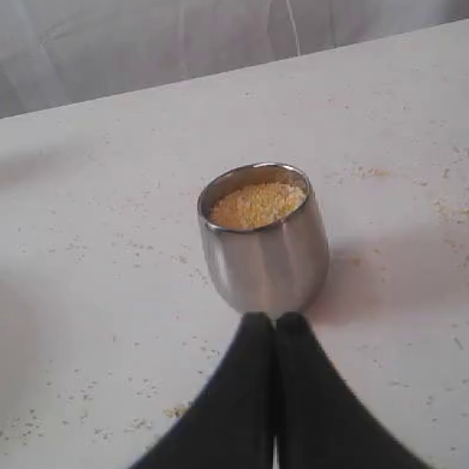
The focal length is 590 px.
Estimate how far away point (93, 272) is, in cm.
42.7
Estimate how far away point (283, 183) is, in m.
0.356
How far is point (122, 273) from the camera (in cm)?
41.9
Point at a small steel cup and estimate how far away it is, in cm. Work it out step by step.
Location: (271, 267)
Opposite edges: (204, 256), (322, 225)
Span in the image = sqrt((322 - 204)**2 + (256 - 225)**2) = 122 px
Real span ~ 6.9 cm
Distance from the camera = focal length * real span / span in the image = 590 * 6.9 / 122 = 33.4 cm
